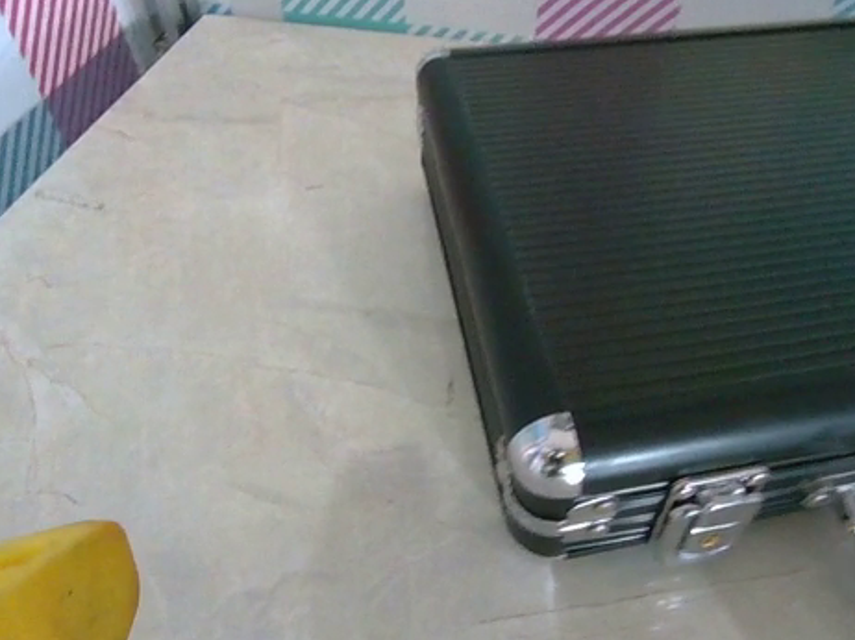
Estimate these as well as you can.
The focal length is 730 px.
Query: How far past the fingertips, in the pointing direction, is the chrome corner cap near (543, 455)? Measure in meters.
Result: Approximately 0.073 meters.
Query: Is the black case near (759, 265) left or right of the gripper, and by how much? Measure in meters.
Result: Right by 0.080 meters.
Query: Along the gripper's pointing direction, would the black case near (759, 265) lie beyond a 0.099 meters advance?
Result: Yes.
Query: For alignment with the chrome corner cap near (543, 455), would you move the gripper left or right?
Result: Right.
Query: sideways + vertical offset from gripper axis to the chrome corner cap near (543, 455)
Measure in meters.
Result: Right by 0.012 meters / down by 0.042 meters.
